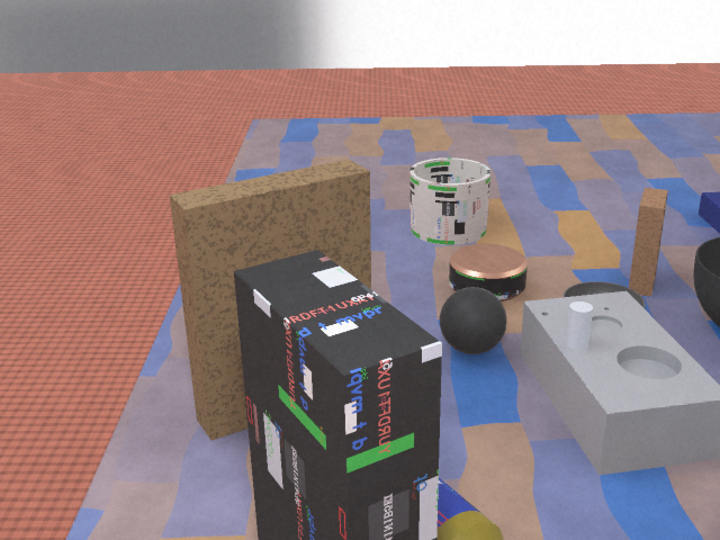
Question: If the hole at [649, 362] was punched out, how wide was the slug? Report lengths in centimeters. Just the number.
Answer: 5.1

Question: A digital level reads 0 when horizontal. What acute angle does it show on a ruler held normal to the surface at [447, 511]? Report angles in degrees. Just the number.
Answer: 88

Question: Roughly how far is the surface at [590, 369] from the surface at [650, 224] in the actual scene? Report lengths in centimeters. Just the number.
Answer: 26.6

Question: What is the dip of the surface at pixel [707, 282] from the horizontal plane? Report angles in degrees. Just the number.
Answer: 87

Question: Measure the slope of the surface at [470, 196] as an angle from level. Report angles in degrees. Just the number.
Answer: 89

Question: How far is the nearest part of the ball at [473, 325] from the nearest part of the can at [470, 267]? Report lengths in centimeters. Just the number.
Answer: 6.4

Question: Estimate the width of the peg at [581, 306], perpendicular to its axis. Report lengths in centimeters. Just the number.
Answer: 1.9

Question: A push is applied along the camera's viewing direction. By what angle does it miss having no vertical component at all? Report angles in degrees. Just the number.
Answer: 26

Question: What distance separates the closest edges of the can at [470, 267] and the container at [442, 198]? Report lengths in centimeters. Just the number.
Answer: 7.2

